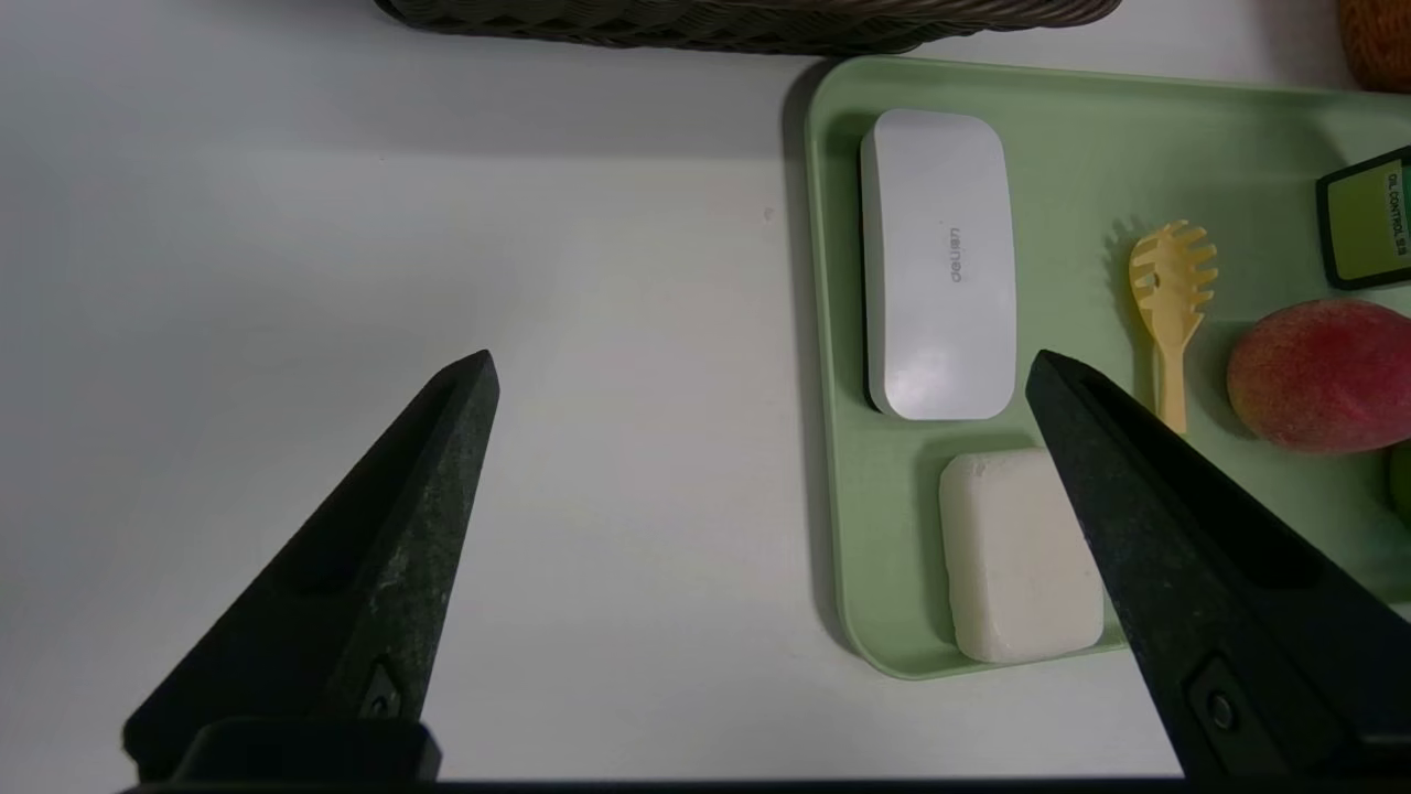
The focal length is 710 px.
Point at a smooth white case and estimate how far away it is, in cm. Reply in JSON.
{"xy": [938, 229], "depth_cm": 28.9}
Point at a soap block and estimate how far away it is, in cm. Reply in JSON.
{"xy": [1026, 582], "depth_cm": 28.9}
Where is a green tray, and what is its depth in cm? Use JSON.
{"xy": [1139, 152], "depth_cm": 35.6}
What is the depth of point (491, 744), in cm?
26.9
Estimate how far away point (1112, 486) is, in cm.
9.7
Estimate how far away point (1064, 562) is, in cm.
29.3
